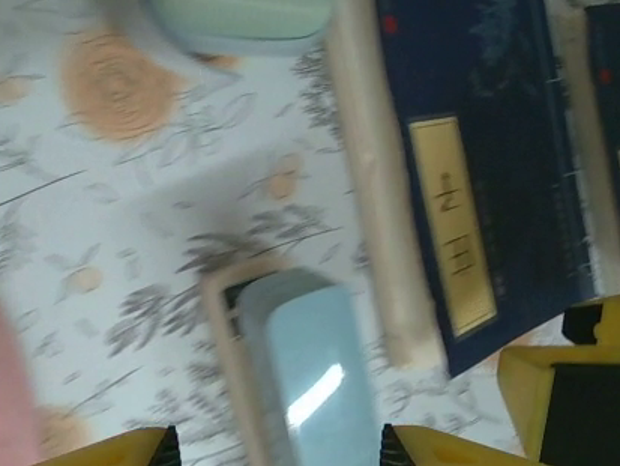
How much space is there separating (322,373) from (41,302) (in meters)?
0.11

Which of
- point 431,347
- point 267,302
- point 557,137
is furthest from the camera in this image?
point 557,137

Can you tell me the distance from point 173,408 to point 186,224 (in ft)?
0.24

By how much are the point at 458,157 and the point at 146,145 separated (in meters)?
0.14

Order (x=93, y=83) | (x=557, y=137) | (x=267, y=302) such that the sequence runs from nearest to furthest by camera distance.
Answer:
(x=267, y=302) → (x=93, y=83) → (x=557, y=137)

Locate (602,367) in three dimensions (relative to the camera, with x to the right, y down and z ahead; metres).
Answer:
(0.085, 0.039, 0.174)

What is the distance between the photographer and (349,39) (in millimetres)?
245

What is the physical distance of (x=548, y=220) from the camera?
303 mm

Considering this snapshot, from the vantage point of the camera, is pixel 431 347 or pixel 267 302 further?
pixel 431 347

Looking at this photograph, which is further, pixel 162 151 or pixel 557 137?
pixel 557 137

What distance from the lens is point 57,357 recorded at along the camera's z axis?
215mm

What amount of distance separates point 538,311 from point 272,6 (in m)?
0.19

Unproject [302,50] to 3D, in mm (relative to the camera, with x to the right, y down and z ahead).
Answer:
(-3, -75, 242)

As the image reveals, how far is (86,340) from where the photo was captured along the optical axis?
219 millimetres

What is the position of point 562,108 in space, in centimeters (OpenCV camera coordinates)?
(13.1, -6.5, 31.4)

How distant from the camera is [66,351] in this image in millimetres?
216

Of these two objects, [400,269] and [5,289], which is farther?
[400,269]

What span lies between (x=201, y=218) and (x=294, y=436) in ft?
0.32

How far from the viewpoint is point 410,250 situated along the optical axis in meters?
0.25

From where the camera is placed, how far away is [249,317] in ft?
0.65

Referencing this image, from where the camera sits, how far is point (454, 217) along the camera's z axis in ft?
0.85

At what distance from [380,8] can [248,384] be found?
16.5 cm

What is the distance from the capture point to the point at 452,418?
11.53 inches
